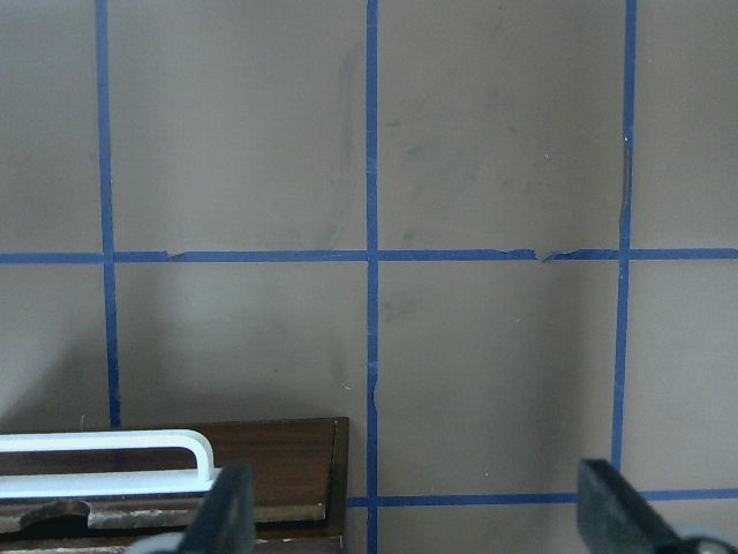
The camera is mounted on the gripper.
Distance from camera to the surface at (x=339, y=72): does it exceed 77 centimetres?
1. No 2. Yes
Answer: 1
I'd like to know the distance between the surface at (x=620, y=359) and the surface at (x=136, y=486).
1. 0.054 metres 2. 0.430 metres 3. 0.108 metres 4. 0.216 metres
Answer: 2
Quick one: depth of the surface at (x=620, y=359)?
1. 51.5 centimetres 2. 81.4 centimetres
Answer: 1
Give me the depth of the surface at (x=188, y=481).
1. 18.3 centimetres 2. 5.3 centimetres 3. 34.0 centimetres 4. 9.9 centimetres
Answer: 3
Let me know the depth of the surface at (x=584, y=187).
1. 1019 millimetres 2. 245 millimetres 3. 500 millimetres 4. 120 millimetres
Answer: 3
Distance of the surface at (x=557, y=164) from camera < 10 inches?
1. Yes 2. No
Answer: 2
